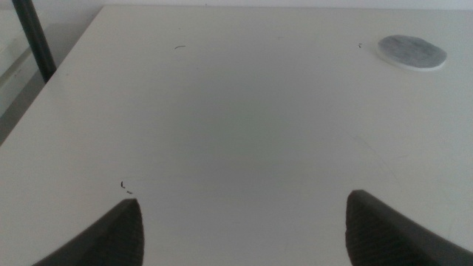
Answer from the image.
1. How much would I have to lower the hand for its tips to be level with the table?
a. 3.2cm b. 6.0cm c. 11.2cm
c
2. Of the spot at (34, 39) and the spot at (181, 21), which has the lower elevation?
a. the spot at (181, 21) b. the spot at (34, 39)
a
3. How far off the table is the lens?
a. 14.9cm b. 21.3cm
b
